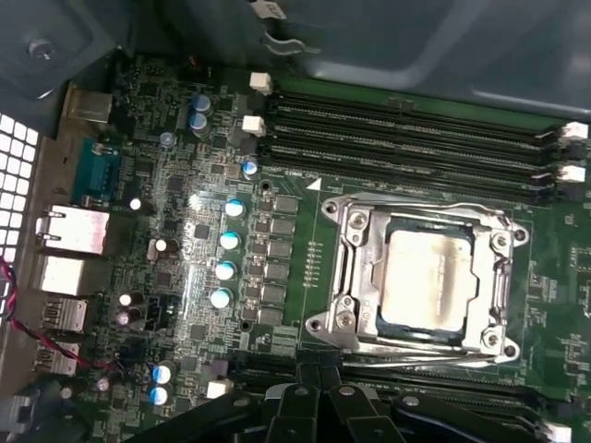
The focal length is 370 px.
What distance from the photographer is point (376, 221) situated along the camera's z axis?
172 millimetres

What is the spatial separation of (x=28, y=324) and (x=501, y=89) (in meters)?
0.232

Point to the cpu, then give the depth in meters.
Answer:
[427,280], 0.169 meters

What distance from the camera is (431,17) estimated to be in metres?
0.135

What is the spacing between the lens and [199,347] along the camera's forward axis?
0.558 ft

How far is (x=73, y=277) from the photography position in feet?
0.468

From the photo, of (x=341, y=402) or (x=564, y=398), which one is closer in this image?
(x=341, y=402)

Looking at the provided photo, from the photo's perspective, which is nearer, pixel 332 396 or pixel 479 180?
pixel 332 396

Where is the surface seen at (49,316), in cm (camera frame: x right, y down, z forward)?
(-10.4, 3.8, 15.2)

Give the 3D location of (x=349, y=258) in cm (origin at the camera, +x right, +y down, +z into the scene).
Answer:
(2.5, 1.5, 17.2)

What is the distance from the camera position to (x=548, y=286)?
18.0cm

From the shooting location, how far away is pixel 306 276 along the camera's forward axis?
0.175 metres

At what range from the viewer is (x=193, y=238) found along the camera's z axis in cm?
17.4

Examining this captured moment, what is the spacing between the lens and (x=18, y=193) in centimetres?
13.1

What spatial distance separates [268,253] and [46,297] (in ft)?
0.311

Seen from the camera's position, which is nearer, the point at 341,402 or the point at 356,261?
the point at 341,402

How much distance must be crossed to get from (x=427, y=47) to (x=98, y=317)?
18.8 cm

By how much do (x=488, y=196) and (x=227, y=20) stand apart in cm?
14.6
